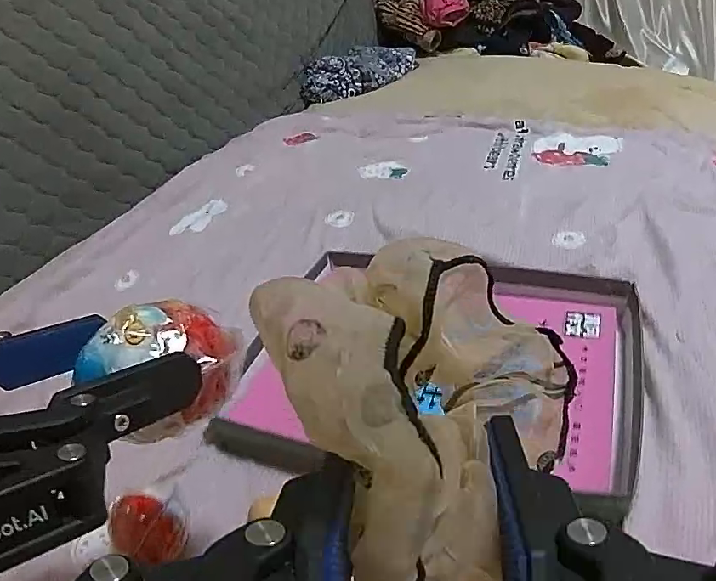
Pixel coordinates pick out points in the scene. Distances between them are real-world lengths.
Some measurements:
pixel [228, 509] ↔ pixel [662, 337] distance: 14.6 inches.
distance camera to pixel [676, 211]: 21.4 inches.
farther from camera (pixel [558, 203] vs pixel [228, 509]): Pixel [558, 203].
nearest pick (pixel [644, 121], pixel [662, 337]): Pixel [662, 337].
farther object (pixel [472, 13] | pixel [689, 379]): Pixel [472, 13].
pixel [644, 121] to pixel [676, 211] dist: 17.3 inches.
